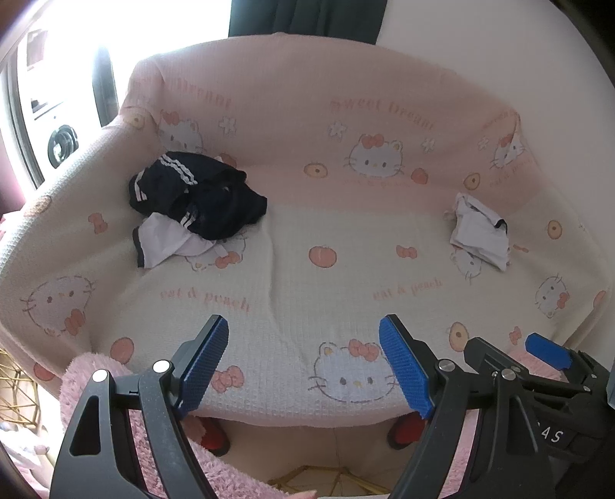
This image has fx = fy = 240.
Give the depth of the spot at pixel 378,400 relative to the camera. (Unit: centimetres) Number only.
30
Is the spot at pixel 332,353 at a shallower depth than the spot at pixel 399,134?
yes
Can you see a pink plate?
no
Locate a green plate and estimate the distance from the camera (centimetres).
not in this picture
